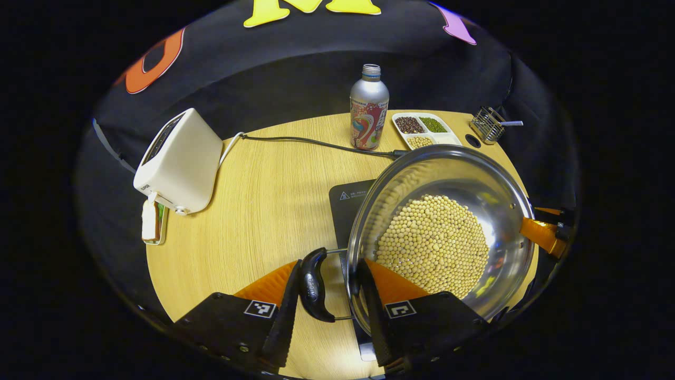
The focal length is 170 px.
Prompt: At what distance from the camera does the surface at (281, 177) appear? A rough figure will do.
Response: 9 centimeters

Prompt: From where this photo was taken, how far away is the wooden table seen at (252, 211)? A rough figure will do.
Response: 9 centimeters

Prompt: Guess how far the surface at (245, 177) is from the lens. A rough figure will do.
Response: 10 centimeters

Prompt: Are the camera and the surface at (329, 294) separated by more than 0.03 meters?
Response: Yep

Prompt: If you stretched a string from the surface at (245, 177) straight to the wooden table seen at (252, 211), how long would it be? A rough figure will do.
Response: 3 centimeters

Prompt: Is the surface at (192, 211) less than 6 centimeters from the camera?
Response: Nope

